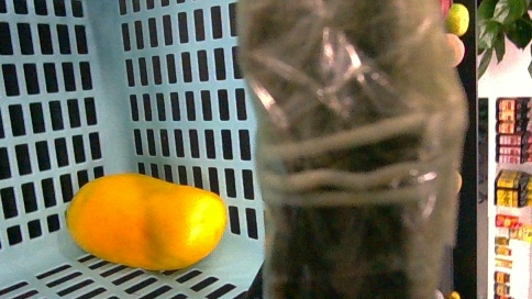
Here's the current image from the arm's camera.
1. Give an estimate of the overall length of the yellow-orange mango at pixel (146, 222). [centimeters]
around 11 cm
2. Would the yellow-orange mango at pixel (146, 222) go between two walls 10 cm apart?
yes
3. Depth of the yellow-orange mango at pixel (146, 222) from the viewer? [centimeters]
around 30 cm
